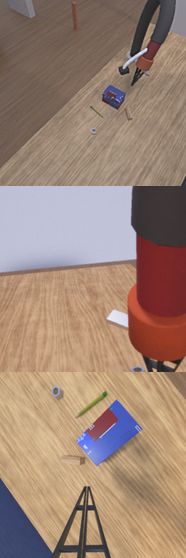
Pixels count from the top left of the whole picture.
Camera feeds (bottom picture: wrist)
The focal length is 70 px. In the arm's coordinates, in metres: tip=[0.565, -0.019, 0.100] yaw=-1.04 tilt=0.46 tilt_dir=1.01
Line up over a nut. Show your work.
Nut: pixel (55, 391)
Spot straight below the gripper: (99, 468)
Gap right in the picture ≈ -0.130 m
Gap up in the picture ≈ 0.223 m
Picture right, in the arm's axes = (cos(yaw), sin(yaw)) = (cos(-1.04), sin(-1.04)) = (0.506, -0.862)
Picture up, in the arm's axes = (-sin(yaw), cos(yaw)) = (0.862, 0.506)
Move = gap right × picture right + gap up × picture up = -0.130 × (0.506, -0.862) + 0.223 × (0.862, 0.506) = (0.126, 0.225) m
New position = tip + move = (0.565, -0.019) + (0.126, 0.225) = (0.691, 0.206) m
Distance to move = √(0.126² + 0.225²) = 0.258 m
Lined up before moving (within 0.02 m)? 0.258 ≥ 0.02, so no
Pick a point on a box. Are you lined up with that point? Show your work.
Box: pixel (108, 433)
Spot straight below the gripper: (99, 468)
Gap right in the picture ≈ 0.024 m
Gap up in the picture ≈ 0.077 m
Picture right, in the arm's axes = (cos(yaw), sin(yaw)) = (cos(-1.04), sin(-1.04)) = (0.506, -0.862)
Picture up, in the arm's axes = (-sin(yaw), cos(yaw)) = (0.862, 0.506)
Move = gap right × picture right + gap up × picture up = 0.024 × (0.506, -0.862) + 0.077 × (0.862, 0.506) = (0.079, 0.018) m
New position = tip + move = (0.565, -0.019) + (0.079, 0.018) = (0.644, -0.001) m
Distance to move = √(0.079² + 0.018²) = 0.081 m
Lined up (within 0.02 m)? 0.081 ≥ 0.02, so no
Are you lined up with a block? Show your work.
Block: pixel (72, 460)
Spot straight below the gripper: (99, 468)
Gap right in the picture ≈ -0.074 m
Gap up in the picture ≈ 0.026 m
Picture right, in the arm's axes = (cos(yaw), sin(yaw)) = (cos(-1.04), sin(-1.04)) = (0.506, -0.862)
Picture up, in the arm's axes = (-sin(yaw), cos(yaw)) = (0.862, 0.506)
Move = gap right × picture right + gap up × picture up = -0.074 × (0.506, -0.862) + 0.026 × (0.862, 0.506) = (-0.015, 0.077) m
New position = tip + move = (0.565, -0.019) + (-0.015, 0.077) = (0.550, 0.058) m
Distance to move = √((-0.015)² + 0.077²) = 0.078 m
Lined up (within 0.02 m)? 0.078 ≥ 0.02, so no
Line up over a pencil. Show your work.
Pencil: pixel (92, 403)
Spot straight below the gripper: (99, 468)
Gap right in the picture ≈ -0.021 m
Gap up in the picture ≈ 0.174 m
Picture right, in the arm's axes = (cos(yaw), sin(yaw)) = (cos(-1.04), sin(-1.04)) = (0.506, -0.862)
Picture up, in the arm's axes = (-sin(yaw), cos(yaw)) = (0.862, 0.506)
Move = gap right × picture right + gap up × picture up = -0.021 × (0.506, -0.862) + 0.174 × (0.862, 0.506) = (0.139, 0.106) m
New position = tip + move = (0.565, -0.019) + (0.139, 0.106) = (0.704, 0.087) m
Distance to move = √(0.139² + 0.106²) = 0.175 m
Lined up before moving (within 0.02 m)? 0.175 ≥ 0.02, so no
